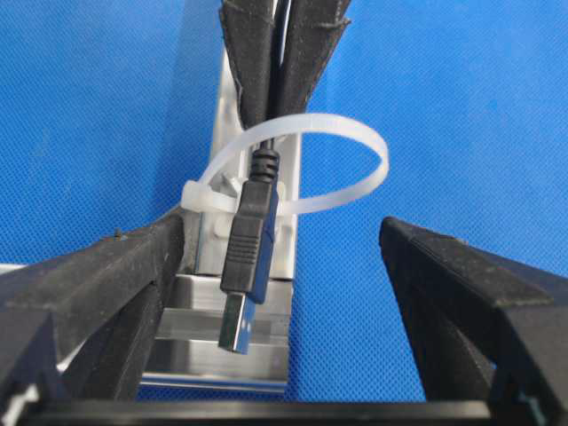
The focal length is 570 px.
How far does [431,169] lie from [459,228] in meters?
0.025

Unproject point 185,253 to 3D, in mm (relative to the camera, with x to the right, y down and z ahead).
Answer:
(-26, 13, 169)

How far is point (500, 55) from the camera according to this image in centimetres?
23.4

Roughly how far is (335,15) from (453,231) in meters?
0.107

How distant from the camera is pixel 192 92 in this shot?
221 mm

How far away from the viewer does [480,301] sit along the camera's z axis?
0.299 feet

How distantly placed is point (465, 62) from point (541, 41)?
0.037m

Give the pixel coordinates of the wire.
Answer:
(250,240)

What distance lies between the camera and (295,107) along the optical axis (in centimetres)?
13.1

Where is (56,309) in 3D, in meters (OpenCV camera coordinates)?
(-0.031, 0.014, 0.081)

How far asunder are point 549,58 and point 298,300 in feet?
0.490

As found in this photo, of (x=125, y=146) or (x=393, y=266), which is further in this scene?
(x=125, y=146)

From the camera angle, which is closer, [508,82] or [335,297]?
[335,297]

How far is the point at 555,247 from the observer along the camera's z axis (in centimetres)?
20.0

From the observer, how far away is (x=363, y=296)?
0.190m

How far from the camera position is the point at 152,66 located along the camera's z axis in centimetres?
22.5

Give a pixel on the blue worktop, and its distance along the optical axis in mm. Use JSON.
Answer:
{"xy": [461, 106], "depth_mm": 223}

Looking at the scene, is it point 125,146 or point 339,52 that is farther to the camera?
point 339,52

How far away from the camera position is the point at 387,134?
217 mm
